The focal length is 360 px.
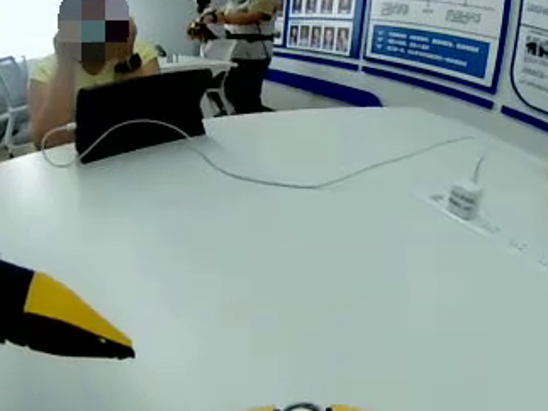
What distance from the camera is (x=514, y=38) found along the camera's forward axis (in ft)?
5.163

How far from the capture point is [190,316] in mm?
235

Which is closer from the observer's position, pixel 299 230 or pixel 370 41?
pixel 299 230

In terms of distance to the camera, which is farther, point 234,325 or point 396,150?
point 396,150

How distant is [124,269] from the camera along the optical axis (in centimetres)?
27.8

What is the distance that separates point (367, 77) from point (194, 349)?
2894 millimetres

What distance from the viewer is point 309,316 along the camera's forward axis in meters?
0.241

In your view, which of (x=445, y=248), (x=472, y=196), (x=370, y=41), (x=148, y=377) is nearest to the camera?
(x=148, y=377)

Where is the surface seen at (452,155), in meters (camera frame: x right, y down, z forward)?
(0.338, -0.103, 0.621)

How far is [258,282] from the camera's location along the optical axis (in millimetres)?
272

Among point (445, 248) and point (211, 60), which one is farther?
point (211, 60)

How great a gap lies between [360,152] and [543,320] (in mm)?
407

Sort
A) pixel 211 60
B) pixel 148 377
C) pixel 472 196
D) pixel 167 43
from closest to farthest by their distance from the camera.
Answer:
pixel 148 377, pixel 472 196, pixel 211 60, pixel 167 43

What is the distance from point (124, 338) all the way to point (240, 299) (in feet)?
0.444

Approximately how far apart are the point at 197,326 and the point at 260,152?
1.181 ft

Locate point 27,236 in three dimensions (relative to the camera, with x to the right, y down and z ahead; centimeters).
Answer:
(-26.3, 2.6, 31.4)

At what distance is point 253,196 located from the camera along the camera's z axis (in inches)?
16.06

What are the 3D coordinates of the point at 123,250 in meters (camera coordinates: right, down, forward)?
(-0.138, 0.038, 0.303)

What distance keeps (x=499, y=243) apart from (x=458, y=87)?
6.930ft

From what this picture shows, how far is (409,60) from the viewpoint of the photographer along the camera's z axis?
2321mm

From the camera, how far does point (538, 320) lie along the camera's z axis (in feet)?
0.755

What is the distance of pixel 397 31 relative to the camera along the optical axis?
2331mm

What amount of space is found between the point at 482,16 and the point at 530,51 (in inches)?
15.45
